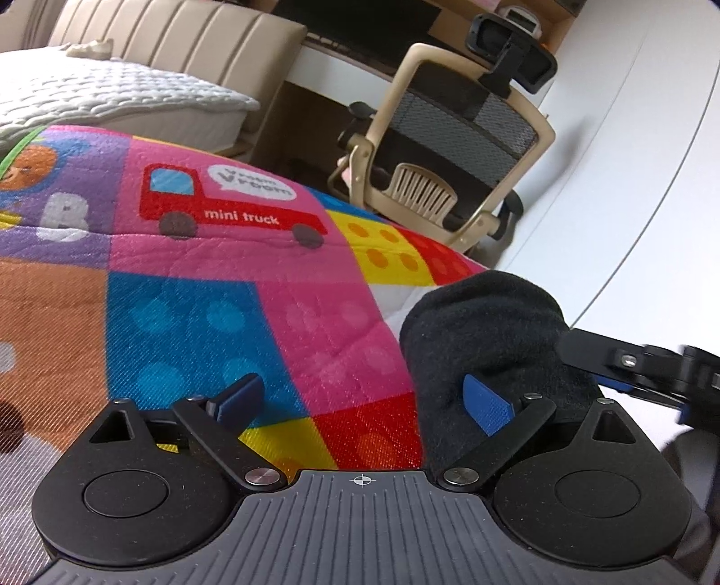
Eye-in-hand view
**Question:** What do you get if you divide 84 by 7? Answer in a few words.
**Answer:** It makes twelve.

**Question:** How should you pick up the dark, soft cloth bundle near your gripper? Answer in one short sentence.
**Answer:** Close your jaws gently on a thick fold of the cloth and lift it slowly.

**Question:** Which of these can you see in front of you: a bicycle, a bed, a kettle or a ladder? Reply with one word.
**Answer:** Bed

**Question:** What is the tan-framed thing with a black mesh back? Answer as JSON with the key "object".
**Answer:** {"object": "office chair"}

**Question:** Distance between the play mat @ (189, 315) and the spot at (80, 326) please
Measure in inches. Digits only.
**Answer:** 2.3

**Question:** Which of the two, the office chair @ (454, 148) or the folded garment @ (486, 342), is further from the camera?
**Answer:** office chair

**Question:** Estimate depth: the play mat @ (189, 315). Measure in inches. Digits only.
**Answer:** 6.3

